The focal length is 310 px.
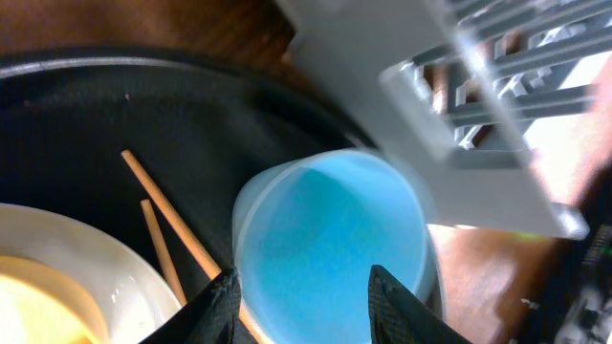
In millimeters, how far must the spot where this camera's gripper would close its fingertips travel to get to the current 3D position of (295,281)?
55

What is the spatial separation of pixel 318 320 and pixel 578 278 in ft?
0.94

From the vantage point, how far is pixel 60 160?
15.2cm

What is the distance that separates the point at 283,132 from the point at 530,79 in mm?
211

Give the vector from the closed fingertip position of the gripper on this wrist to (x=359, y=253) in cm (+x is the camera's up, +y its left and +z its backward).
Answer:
(-0.5, -2.6, -5.4)

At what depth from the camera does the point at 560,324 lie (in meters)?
0.27

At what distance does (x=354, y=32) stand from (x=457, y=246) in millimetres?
197

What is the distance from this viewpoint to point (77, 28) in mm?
156

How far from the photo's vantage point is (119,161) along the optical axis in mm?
161

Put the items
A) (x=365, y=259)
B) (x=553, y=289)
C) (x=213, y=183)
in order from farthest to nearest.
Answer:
(x=553, y=289), (x=213, y=183), (x=365, y=259)

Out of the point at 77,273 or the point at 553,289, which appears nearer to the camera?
the point at 77,273

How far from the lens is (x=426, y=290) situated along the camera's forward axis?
224 mm

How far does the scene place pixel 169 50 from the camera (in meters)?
0.17

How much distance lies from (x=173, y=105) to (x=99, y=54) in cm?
4.0

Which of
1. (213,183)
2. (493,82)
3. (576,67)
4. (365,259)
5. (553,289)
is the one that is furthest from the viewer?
(553,289)

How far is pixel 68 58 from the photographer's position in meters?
0.14

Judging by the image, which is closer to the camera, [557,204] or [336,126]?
[557,204]

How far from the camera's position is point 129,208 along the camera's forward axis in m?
0.16

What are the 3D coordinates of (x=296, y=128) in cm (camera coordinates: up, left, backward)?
(2.8, 0.6, -19.5)

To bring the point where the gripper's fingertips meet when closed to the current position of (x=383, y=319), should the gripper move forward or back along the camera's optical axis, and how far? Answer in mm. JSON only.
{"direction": "back", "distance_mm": 18}

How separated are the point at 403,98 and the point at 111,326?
19.2 cm

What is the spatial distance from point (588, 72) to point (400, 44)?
0.772ft

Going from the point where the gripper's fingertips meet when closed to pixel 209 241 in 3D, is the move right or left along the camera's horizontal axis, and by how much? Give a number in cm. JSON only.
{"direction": "left", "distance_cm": 5.5}

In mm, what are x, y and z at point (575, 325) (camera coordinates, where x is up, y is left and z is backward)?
(-132, -233, -267)

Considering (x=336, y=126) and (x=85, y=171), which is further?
(x=336, y=126)

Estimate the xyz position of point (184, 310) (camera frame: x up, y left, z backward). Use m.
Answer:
(-0.030, 0.027, -0.067)

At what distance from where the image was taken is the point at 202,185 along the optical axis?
0.18 metres
